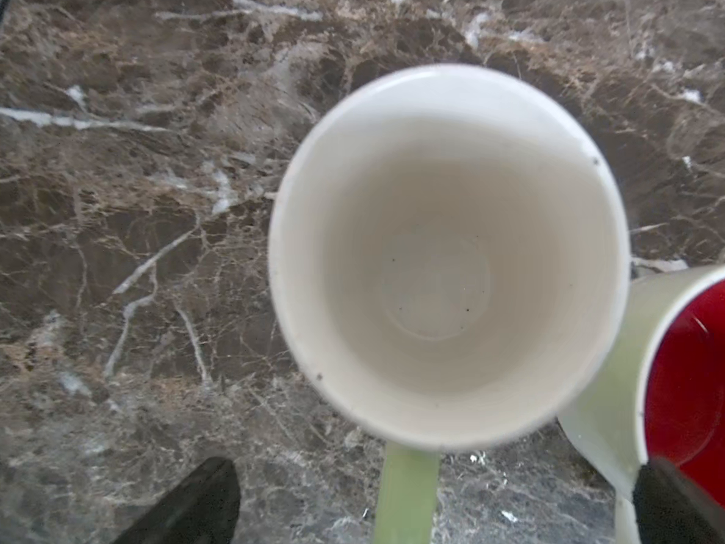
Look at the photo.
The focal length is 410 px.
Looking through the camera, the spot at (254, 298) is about 20.4 centimetres away.
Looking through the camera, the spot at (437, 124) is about 10.5 centimetres away.
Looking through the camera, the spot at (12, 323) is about 21.9 centimetres away.
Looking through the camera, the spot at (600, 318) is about 8.6 centimetres away.
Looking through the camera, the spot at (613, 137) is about 18.5 centimetres away.
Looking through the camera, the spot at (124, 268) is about 21.4 centimetres away.
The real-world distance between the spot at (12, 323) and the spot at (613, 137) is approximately 29.6 centimetres.
